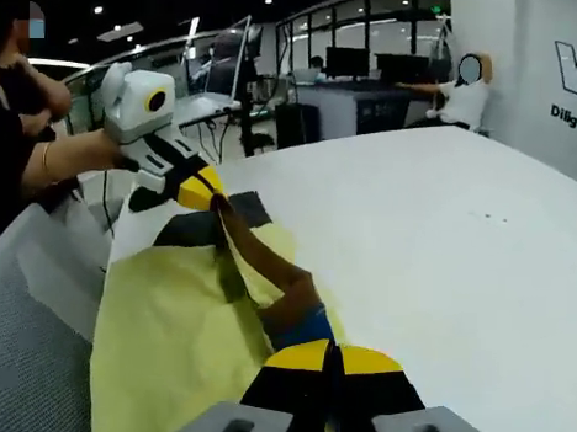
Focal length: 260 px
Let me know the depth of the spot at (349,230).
351 mm
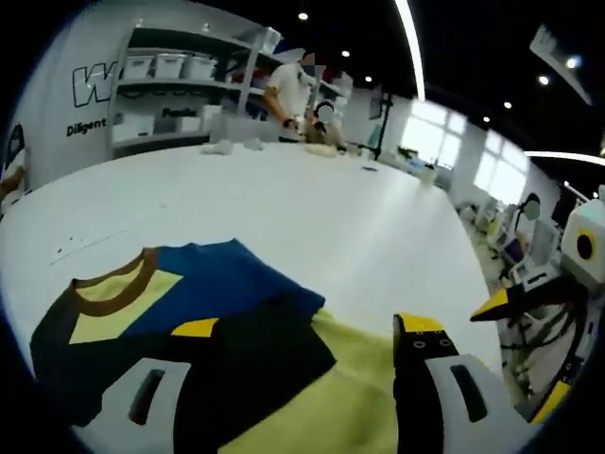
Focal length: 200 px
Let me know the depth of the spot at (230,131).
1007 mm
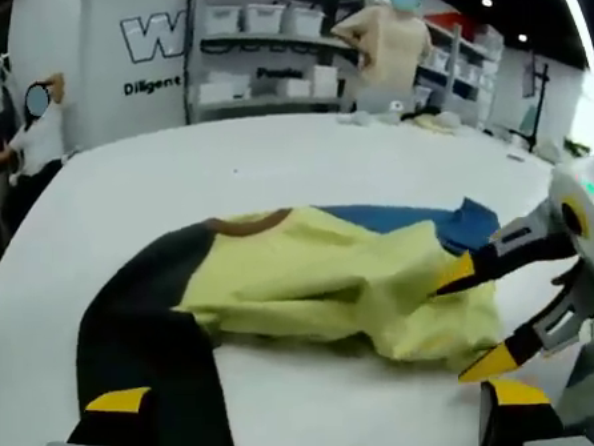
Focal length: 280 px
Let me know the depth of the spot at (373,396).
173 mm
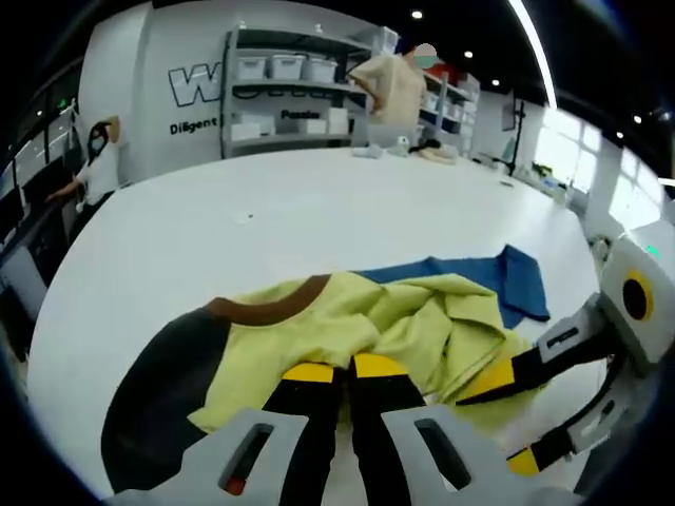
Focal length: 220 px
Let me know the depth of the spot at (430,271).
267 mm
